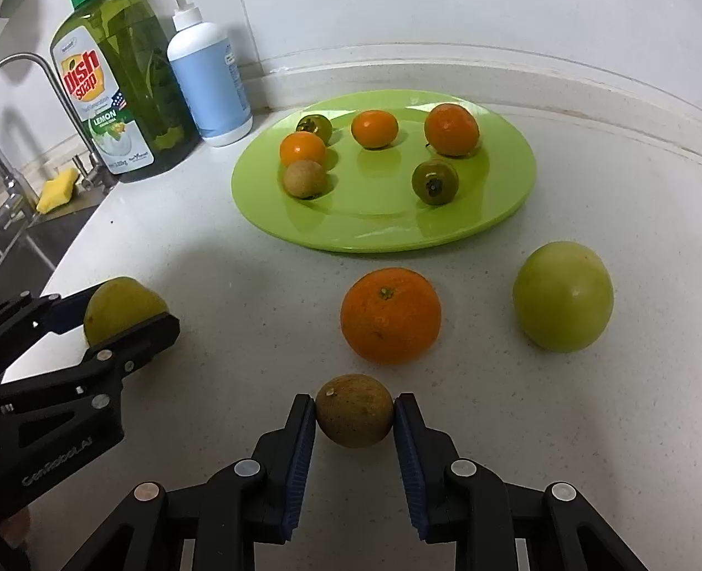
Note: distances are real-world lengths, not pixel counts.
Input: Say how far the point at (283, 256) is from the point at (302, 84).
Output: 10 inches
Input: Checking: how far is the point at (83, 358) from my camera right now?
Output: 4 inches
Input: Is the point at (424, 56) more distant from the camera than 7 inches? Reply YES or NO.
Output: YES
